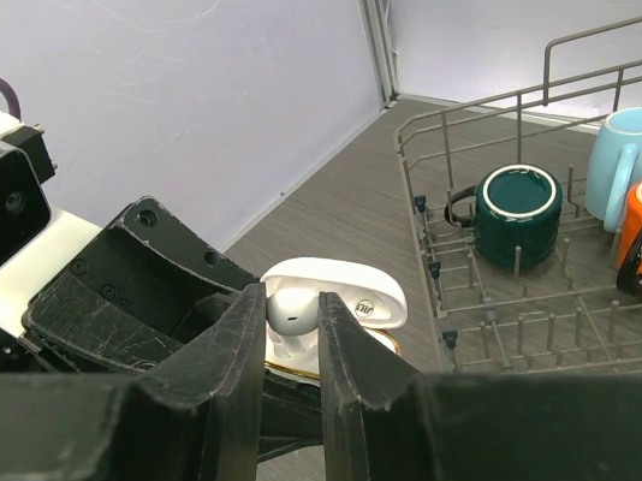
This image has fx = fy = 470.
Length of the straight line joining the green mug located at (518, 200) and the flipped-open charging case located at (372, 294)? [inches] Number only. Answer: 14.9
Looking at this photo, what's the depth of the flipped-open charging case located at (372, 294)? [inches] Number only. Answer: 6.0
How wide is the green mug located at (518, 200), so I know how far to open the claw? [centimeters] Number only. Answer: 10.6
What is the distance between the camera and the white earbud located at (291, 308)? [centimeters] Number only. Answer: 15.1
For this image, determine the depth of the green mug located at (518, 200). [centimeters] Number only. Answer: 47.1
